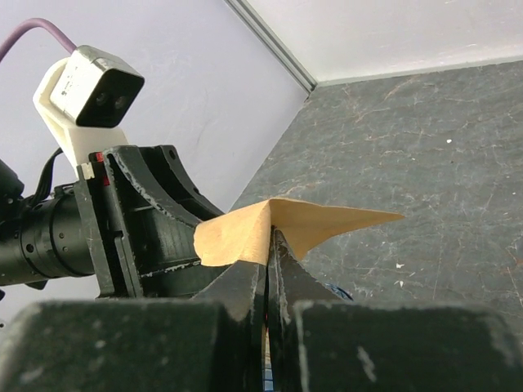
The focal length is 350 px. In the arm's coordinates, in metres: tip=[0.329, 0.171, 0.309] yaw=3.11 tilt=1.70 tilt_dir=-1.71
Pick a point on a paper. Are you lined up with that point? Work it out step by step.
Paper: at (282, 214)
Spot straight below the gripper: below the image
Offset right in the image ≈ 0.011 m
Offset up in the image ≈ 0.002 m
Image right, in the arm's axes = (cos(yaw), sin(yaw)) = (cos(3.11), sin(3.11)) = (-1.000, 0.032)
Image up, in the arm's axes = (-sin(yaw), cos(yaw)) = (-0.032, -1.000)
Move = offset right × image right + offset up × image up = 0.011 × (-1.000, 0.032) + 0.002 × (-0.032, -1.000) = (-0.011, -0.002) m
Goal = tip + move = (0.329, 0.171) + (-0.011, -0.002) = (0.318, 0.169) m
Distance to move = √((-0.011)² + (-0.002)²) = 0.011 m
Lined up (within 0.02 m)? 0.011 < 0.02, so yes
